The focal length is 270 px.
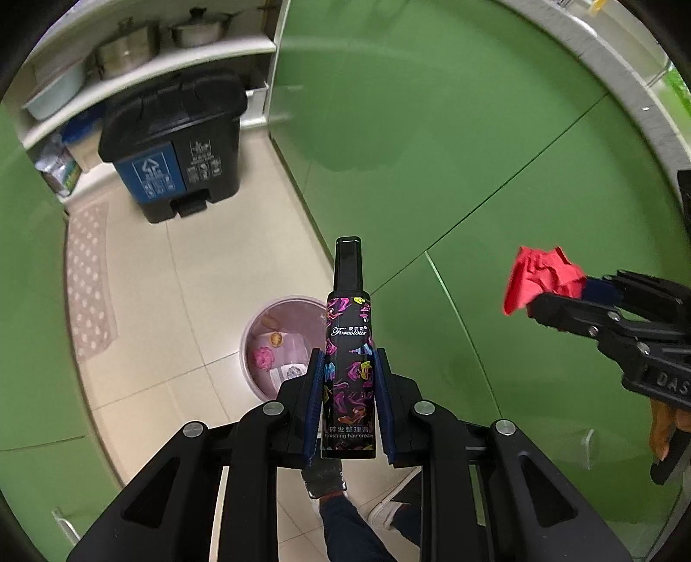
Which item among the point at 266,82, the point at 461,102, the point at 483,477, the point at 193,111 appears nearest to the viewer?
the point at 483,477

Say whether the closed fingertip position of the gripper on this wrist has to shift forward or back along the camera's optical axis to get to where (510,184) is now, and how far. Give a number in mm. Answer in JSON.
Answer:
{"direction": "forward", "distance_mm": 106}

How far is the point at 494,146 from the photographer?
0.232m

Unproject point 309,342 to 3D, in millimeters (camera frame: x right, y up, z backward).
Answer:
(-92, -120, -621)

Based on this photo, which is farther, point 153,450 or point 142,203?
point 142,203

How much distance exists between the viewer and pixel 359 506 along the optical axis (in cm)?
61.5

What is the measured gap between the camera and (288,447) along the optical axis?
6.7cm

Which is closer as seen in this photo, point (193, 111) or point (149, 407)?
point (193, 111)

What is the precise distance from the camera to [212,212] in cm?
77.5

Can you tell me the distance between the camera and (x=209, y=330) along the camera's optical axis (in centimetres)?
67.0

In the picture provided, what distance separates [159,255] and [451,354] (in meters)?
0.851

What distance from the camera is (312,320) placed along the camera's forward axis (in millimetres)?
550

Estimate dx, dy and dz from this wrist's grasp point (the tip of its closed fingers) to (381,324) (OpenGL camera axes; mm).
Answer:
(82, -44, -527)

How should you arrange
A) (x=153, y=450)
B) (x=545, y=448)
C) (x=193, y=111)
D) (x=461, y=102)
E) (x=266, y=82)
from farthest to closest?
(x=266, y=82) → (x=153, y=450) → (x=193, y=111) → (x=545, y=448) → (x=461, y=102)

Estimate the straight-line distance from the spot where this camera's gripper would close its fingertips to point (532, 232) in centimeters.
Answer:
25.0

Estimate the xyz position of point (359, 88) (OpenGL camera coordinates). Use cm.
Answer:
(2.0, 36.5, -37.4)

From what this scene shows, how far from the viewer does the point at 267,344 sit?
60.0 centimetres

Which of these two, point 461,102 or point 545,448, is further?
point 545,448

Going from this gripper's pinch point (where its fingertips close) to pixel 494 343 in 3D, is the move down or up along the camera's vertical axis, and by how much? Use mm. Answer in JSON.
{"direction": "down", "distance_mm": 41}

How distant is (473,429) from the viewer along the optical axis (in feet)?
0.234

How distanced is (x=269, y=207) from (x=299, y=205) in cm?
10.5

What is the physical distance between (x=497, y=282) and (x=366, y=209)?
307mm

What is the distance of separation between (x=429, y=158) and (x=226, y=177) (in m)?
0.648

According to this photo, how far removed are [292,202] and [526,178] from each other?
2.560 feet

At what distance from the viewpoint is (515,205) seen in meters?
0.243

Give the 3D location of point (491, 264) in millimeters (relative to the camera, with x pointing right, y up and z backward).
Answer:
(185, 36, -307)

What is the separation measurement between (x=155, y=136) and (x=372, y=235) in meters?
0.565
